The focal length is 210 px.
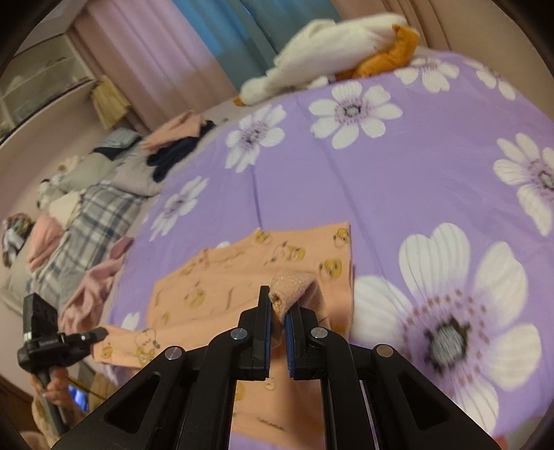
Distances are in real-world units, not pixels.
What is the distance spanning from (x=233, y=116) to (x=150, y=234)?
0.596 meters

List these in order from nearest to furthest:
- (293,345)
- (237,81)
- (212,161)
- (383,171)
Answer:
1. (293,345)
2. (383,171)
3. (212,161)
4. (237,81)

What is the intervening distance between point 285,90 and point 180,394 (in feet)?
2.964

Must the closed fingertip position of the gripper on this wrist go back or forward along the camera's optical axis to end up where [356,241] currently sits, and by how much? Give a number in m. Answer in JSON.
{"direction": "forward", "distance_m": 0.112}

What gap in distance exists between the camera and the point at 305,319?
0.301 ft

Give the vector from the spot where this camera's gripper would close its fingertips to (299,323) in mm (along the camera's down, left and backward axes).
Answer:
(0, -9, 43)

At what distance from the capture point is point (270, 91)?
709mm

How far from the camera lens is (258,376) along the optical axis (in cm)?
6.4

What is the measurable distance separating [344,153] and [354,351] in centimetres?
36.9

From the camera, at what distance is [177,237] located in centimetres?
48.0

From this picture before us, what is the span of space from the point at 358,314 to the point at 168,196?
75.3cm

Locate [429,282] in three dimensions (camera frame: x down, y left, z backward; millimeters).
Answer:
(44, -149, -166)

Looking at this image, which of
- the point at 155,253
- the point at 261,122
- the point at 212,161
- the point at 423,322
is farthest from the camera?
the point at 212,161

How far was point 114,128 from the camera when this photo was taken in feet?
3.893

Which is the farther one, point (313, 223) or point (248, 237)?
point (248, 237)

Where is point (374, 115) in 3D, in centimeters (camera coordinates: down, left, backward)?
(-27.2, -21.7, -38.4)

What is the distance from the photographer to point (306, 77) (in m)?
0.550

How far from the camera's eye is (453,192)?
20.4 cm

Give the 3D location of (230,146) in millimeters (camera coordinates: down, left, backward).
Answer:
(-286, 144, -620)

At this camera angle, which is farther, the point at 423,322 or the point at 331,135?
the point at 331,135

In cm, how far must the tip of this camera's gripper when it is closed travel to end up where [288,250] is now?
14.9

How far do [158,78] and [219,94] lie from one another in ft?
1.638

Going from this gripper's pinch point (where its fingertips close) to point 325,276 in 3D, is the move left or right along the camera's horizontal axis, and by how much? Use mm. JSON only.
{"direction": "right", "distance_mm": 49}

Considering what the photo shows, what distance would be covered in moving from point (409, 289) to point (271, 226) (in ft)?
0.719

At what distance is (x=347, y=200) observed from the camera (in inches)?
11.43

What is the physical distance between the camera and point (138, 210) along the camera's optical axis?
850 mm

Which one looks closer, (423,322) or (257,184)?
(423,322)
